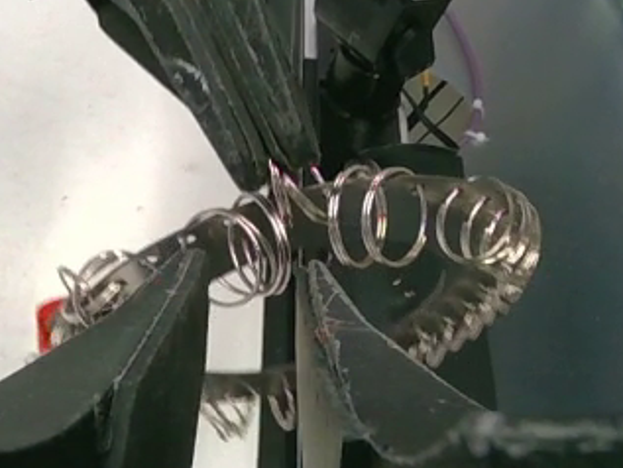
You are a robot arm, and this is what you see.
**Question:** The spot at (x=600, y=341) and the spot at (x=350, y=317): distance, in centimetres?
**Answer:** 51.9

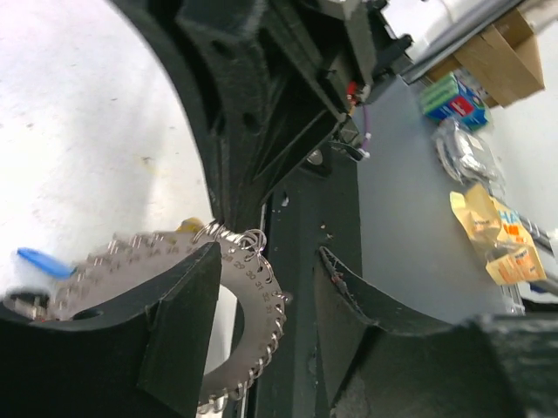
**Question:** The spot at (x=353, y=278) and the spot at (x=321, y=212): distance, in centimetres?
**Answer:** 30.2

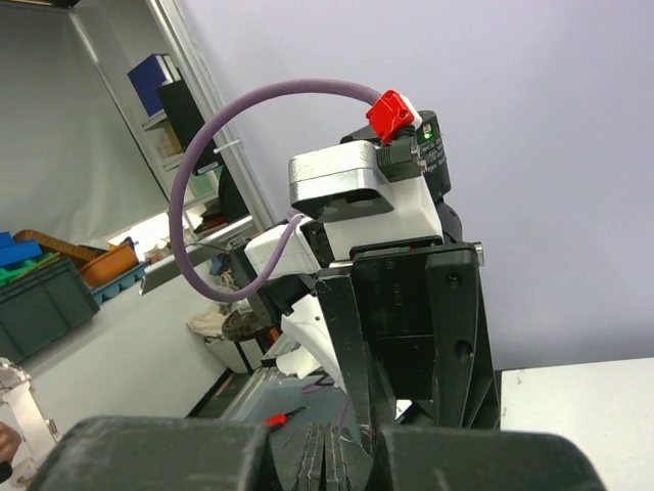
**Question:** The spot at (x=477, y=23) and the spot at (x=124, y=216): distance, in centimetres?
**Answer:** 217.9

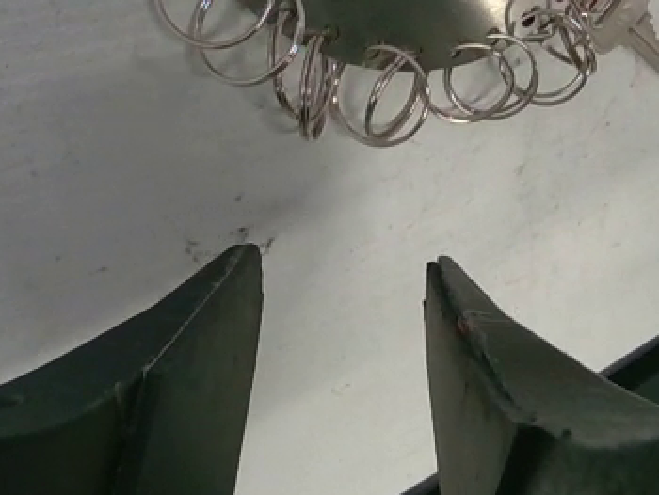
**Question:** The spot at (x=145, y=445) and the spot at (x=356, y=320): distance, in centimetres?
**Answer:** 12.9

